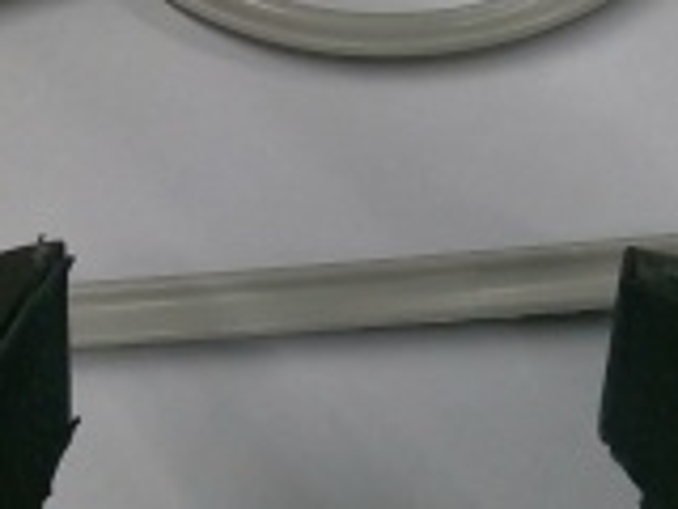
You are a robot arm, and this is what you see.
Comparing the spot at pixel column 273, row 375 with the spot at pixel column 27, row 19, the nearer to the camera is the spot at pixel column 273, row 375.
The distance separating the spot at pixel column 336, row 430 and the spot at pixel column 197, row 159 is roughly 59 millimetres.
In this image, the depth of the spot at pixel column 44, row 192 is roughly 168 millimetres.
